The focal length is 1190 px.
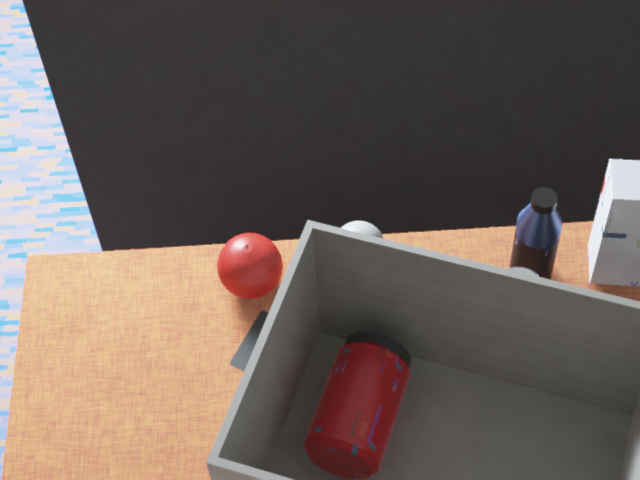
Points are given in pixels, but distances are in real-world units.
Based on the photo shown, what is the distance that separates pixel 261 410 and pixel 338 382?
0.359 feet

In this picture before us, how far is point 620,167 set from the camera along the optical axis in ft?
4.533

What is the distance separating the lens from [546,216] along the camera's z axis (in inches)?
54.48

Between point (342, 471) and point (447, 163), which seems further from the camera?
point (447, 163)

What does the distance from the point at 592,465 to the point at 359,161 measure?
0.775 meters

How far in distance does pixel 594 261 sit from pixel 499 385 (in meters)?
0.199

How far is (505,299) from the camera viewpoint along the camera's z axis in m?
1.279

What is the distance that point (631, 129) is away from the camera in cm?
194.5

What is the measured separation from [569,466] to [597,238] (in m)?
0.283

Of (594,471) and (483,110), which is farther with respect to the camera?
(483,110)

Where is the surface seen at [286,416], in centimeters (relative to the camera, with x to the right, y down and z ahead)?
(-3.9, 20.6, 139.5)

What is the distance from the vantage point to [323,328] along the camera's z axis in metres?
1.455

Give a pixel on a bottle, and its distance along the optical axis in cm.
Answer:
(537, 234), 139.7 cm

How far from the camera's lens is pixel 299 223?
82.97 inches

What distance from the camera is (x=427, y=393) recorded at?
4.628 ft

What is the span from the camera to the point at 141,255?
1.546 m

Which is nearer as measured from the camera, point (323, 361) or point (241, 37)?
point (323, 361)

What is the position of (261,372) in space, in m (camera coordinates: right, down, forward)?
(-0.060, 0.136, 1.223)
